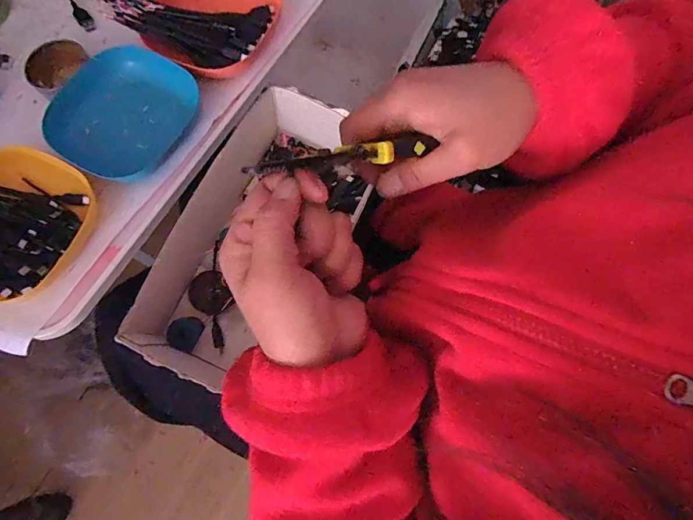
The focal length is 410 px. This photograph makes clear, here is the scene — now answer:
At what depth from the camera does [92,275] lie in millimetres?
389

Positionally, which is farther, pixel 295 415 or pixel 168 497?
pixel 168 497

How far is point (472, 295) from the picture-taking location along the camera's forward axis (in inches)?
8.81

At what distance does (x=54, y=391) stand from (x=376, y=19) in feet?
3.406

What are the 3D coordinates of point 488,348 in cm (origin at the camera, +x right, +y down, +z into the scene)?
(7.1, 4.5, 20.8)

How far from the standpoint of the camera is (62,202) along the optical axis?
0.403 meters

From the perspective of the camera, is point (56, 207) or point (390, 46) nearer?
point (56, 207)

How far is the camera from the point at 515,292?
209 millimetres

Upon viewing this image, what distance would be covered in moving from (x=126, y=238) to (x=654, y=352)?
41.5 centimetres

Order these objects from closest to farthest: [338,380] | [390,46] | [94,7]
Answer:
1. [338,380]
2. [94,7]
3. [390,46]

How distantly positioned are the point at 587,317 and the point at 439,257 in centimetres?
9.1

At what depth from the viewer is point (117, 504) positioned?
80.9 centimetres

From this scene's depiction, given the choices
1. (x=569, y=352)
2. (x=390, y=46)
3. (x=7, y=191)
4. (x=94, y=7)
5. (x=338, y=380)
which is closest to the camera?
(x=569, y=352)

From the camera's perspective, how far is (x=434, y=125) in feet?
0.781

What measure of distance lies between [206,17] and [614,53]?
0.387 meters

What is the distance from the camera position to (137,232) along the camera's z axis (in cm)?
40.4

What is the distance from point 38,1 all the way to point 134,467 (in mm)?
789

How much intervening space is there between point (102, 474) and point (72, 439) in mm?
87

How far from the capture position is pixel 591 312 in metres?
0.186

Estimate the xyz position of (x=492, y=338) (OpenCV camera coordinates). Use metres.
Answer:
(0.073, 0.039, 0.207)

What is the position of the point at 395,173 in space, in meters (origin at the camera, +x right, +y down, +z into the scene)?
(0.031, -0.055, 0.260)

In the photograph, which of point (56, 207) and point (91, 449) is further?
point (91, 449)

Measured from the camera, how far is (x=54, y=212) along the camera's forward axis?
39.5 centimetres
